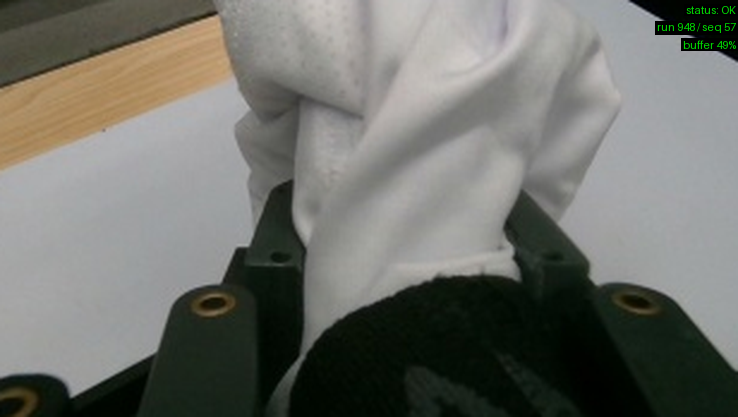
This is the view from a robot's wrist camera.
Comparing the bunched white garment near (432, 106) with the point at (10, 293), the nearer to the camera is the bunched white garment near (432, 106).
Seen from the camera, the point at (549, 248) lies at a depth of 3.4 in.
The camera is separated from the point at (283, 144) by 4.6 in.
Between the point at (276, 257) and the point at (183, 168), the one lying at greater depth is the point at (183, 168).
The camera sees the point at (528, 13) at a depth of 3.3 in.
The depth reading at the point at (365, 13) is 3.4 in.
